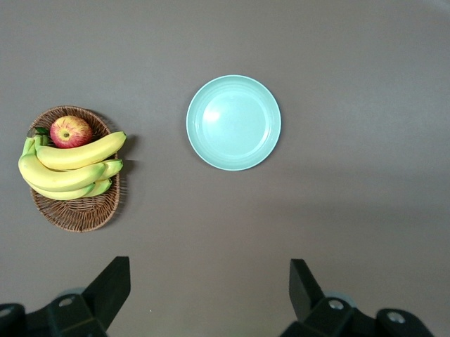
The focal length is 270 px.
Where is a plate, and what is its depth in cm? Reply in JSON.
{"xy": [233, 122], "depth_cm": 58.6}
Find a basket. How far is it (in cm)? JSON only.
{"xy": [77, 210], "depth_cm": 62.6}
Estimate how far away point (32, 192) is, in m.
0.597
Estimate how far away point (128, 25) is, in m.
0.568
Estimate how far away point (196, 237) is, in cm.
63.4
